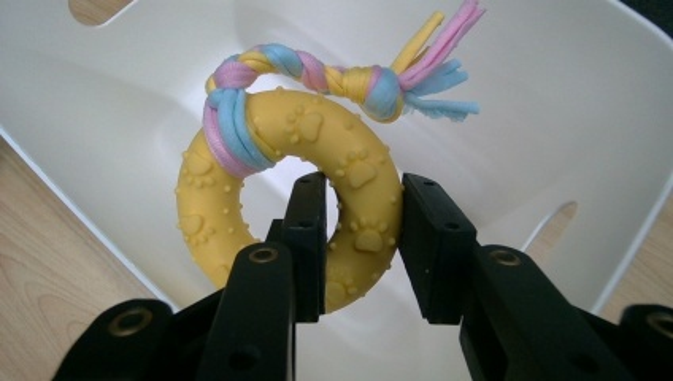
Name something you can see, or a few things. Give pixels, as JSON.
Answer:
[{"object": "yellow ring toy", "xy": [362, 173]}]

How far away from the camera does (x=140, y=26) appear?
216mm

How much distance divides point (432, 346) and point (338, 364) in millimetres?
66

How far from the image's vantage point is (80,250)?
0.831ft

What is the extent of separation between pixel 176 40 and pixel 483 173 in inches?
9.63

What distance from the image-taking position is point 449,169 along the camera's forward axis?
0.872ft

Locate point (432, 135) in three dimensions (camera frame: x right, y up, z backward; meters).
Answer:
(0.075, 0.042, -0.267)

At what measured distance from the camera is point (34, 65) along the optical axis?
176mm

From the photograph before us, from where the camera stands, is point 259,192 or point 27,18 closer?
point 27,18

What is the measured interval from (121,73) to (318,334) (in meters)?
0.22

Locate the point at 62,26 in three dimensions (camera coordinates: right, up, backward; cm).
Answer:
(-14.6, 8.7, -18.3)

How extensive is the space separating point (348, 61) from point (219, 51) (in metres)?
0.10

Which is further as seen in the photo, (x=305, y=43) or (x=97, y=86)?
(x=305, y=43)

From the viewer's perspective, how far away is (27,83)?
6.78 inches

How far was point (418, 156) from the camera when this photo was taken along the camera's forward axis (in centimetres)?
26.9

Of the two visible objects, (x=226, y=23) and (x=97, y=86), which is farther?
(x=226, y=23)

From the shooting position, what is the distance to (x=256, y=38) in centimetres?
28.6

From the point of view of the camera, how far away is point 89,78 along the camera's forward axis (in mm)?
206
